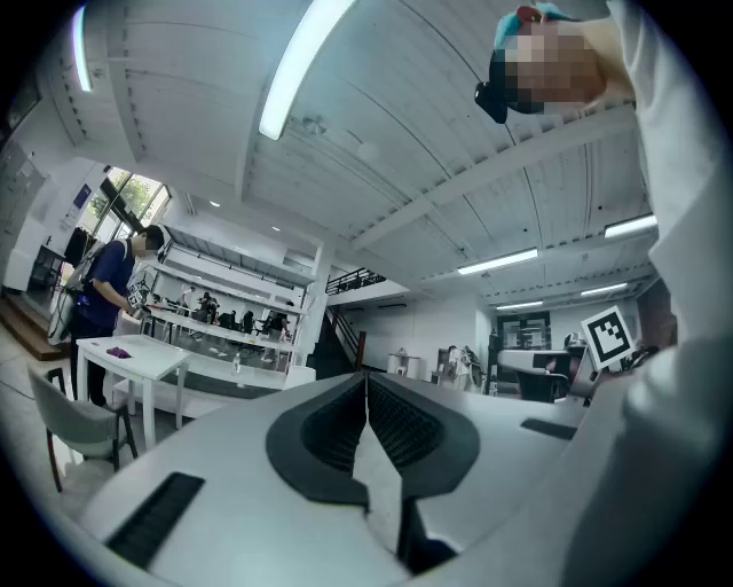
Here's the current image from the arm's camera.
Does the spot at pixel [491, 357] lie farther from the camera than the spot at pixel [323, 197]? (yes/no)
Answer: yes
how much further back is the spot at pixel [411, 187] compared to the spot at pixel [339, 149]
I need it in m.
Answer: 0.33 meters
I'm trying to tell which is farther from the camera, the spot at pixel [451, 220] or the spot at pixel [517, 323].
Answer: the spot at pixel [517, 323]
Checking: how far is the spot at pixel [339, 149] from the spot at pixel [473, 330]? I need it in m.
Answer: 4.59 meters
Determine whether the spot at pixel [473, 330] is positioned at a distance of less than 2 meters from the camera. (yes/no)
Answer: no
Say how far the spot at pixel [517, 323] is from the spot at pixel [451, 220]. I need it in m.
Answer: 5.67 meters
